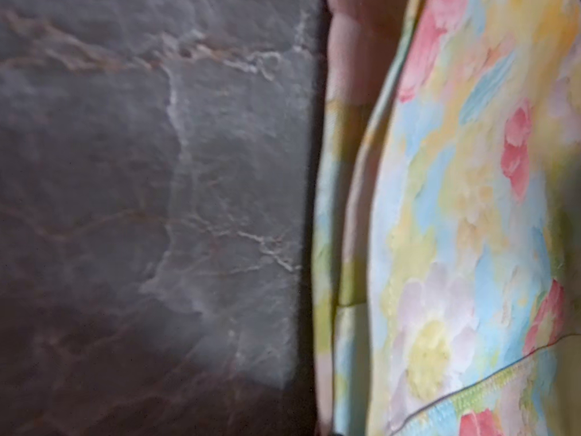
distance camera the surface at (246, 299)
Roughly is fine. 9 cm
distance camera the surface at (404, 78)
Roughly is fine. 9 cm
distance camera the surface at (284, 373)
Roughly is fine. 9 cm
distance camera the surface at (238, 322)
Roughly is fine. 8 cm
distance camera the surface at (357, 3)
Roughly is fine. 10 cm
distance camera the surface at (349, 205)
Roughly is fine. 9 cm
